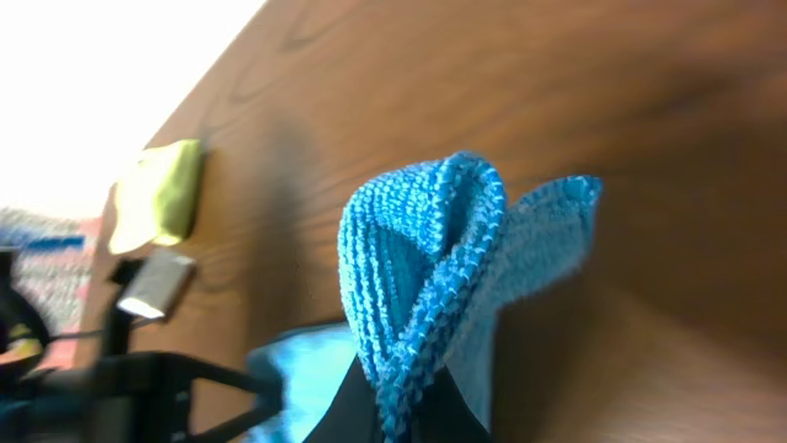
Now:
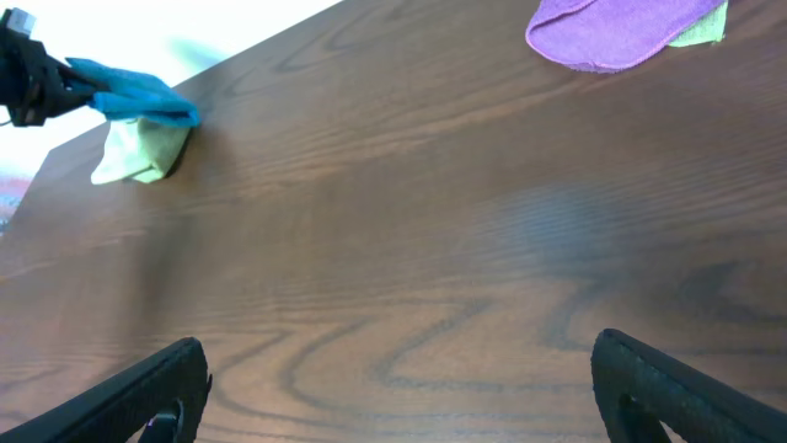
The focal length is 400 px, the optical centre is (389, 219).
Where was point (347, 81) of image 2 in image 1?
[384, 50]
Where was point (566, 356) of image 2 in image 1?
out of view
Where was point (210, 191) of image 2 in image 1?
[228, 269]
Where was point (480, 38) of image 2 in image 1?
out of view
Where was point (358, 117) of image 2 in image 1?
[415, 125]
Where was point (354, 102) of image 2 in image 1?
[404, 93]
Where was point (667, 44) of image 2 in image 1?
out of view
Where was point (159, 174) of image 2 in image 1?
[177, 237]
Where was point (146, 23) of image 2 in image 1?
[118, 29]
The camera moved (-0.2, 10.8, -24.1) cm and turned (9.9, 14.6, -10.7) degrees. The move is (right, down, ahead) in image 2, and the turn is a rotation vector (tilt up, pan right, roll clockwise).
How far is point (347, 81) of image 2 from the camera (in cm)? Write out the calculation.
In image 1: (384, 50)
Lens distortion: small
Without the rotation = (384, 50) rotated by (-9.9, -14.6, 10.7) degrees = (308, 116)
Disparity in x = 308 - 347 = -39 px
Pixels from centre = 308 - 389 = -81 px
Depth = (focal length * move right - pixels from centre * move ahead) / disparity = (400 * (-0.2) - (-81) * (-24.1)) / (-39) = (-80 - 1952.1) / (-39) = -2032.1 / (-39) = 52.1 cm
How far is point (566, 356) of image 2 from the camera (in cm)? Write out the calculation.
In image 1: out of view, so can't triangulate
Depth ≈ 27.2 cm
